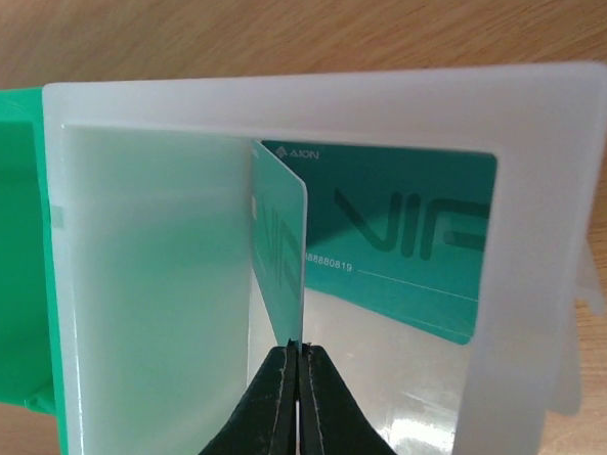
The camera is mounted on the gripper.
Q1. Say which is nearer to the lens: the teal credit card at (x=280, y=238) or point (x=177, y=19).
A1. The teal credit card at (x=280, y=238).

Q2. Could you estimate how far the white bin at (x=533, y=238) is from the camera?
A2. 5 cm.

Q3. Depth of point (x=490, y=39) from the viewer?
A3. 12 cm.

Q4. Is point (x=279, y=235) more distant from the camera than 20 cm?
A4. No.

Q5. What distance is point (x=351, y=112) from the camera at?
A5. 6 cm.

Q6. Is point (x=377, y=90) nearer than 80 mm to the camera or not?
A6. Yes.

